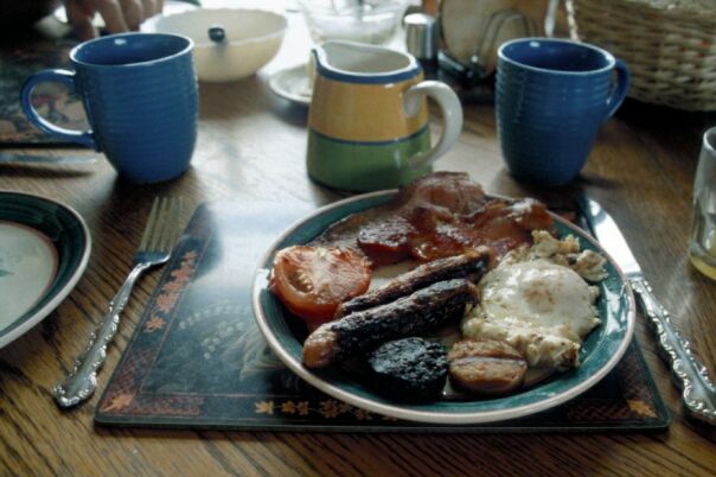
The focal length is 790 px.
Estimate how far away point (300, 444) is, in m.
0.469
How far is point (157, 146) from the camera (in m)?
0.708
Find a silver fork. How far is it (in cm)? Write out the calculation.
Position in the image: (107, 329)
Edges: (64, 407), (178, 198)
Size in pixels = sqrt((178 - 64)^2 + (407 - 198)^2) = 238 px
Actual size: about 17.2 cm
Distance from the camera = focal length * actual size / size in pixels = 790 * 17.2 / 238 = 57.1 cm
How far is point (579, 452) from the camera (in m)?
0.470
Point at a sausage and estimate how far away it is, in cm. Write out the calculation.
Position in the image: (389, 322)
Edges: (302, 354), (477, 290)
Size in pixels = sqrt((477 - 302)^2 + (354 - 290)^2) = 186 px
Actual size: about 11.8 cm
Distance from the camera = focal length * actual size / size in pixels = 790 * 11.8 / 186 = 50.1 cm
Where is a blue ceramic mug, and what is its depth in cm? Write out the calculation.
Position in the image: (132, 102)
Edges: (42, 71), (193, 140)
Size in pixels = sqrt((193 - 42)^2 + (140 - 71)^2) = 166 px
Actual size: about 14.7 cm
Distance from the camera = focal length * actual size / size in pixels = 790 * 14.7 / 166 = 70.0 cm
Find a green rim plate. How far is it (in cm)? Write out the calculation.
Position in the image: (448, 411)
Edges: (256, 311), (619, 357)
Size in pixels = sqrt((619 - 256)^2 + (357 - 311)^2) = 366 px
Actual size: about 22.8 cm
Distance from the camera = focal length * actual size / size in pixels = 790 * 22.8 / 366 = 49.2 cm
